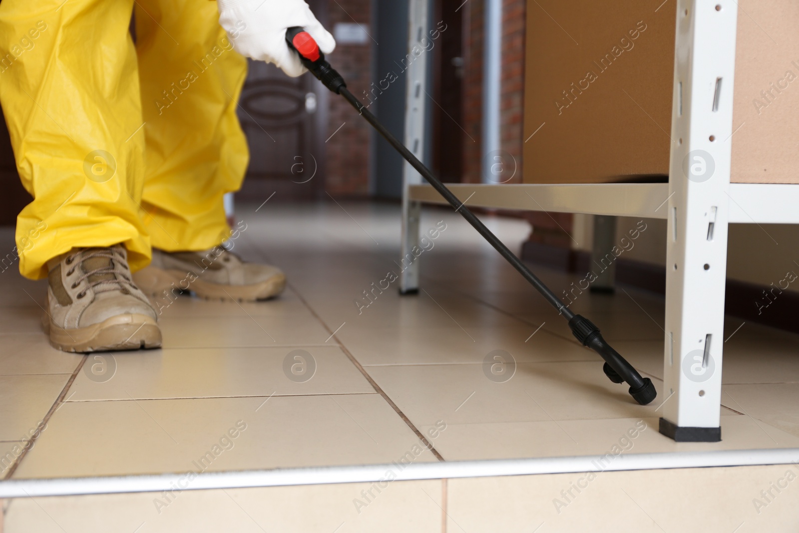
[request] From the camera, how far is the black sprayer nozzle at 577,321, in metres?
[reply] About 1.203 metres.
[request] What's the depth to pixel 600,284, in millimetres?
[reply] I'd say 1953 millimetres.
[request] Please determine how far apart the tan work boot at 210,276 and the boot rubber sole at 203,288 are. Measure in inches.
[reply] 0.9 inches
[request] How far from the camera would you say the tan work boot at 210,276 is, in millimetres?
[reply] The depth is 1815 millimetres.
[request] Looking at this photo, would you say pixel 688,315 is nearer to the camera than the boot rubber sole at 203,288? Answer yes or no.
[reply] yes
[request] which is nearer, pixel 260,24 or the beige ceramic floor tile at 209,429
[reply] That would be the beige ceramic floor tile at 209,429.
